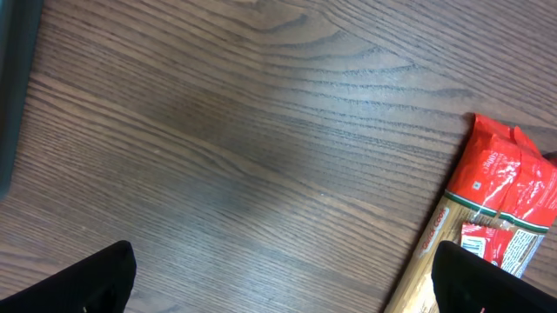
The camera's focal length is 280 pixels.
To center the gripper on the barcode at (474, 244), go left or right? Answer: right
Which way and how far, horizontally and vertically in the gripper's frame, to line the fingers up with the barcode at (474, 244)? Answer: 5.9 in to the right and 3.2 in down
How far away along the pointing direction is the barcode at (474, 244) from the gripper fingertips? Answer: 3.6 in
